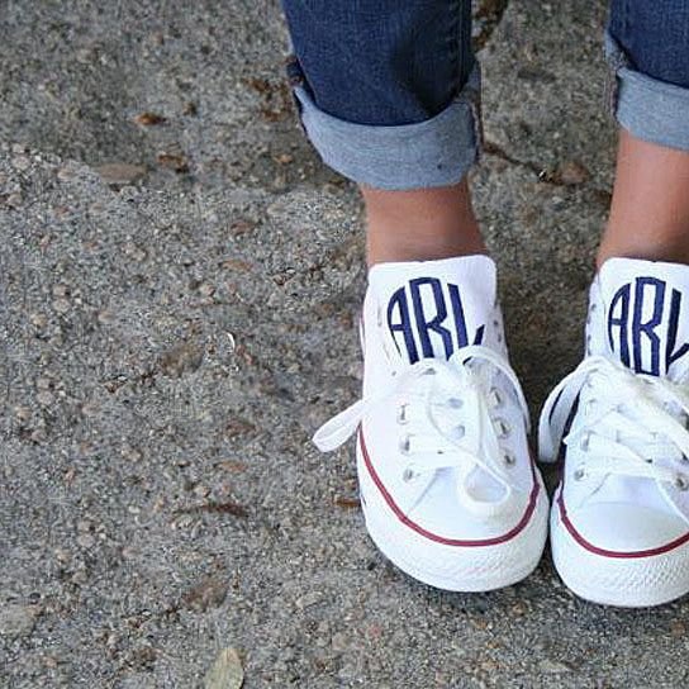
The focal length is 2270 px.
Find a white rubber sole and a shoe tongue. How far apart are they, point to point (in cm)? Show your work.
White rubber sole: pixel (454, 557), depth ≈ 125.5 cm
Shoe tongue: pixel (435, 304), depth ≈ 129.9 cm
Gap in the image plane ≈ 14.1 cm
Depth gap = 129.9 - 125.5 = 4.4 cm
Straight-line distance = sqrt(gap in the image plane^2 + depth gap^2) = sqrt(14.1^2 + 4.4^2) = 14.8 cm
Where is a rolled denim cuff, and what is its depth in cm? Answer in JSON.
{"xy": [399, 143], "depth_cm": 123.5}
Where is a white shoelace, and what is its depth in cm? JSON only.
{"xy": [445, 418], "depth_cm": 127.2}
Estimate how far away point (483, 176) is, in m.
1.52
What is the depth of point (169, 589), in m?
1.31
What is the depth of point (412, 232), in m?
1.32
